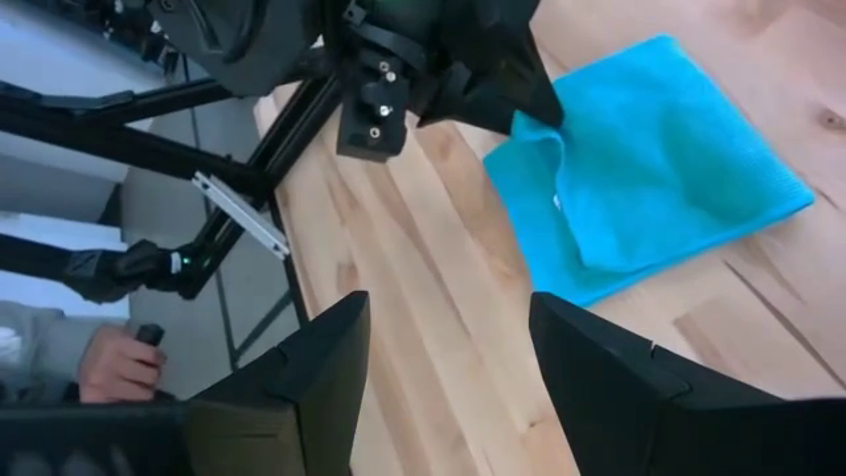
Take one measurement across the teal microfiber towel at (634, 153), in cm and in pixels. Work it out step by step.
Physical size: about 13.6 cm
Edges: (595, 64), (681, 259)
Size in pixels = sqrt((681 - 595)^2 + (259 - 64)^2) = 213 px
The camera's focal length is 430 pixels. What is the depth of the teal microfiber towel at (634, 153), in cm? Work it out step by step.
Distance from the camera = focal length * physical size / size in pixels = 430 * 13.6 / 213 = 27.5 cm
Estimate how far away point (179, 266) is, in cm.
68.2
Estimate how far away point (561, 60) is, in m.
0.340
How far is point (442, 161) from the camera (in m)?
0.406
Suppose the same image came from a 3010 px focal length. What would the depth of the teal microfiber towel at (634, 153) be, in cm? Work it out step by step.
Distance from the camera = focal length * physical size / size in pixels = 3010 * 13.6 / 213 = 192.2 cm
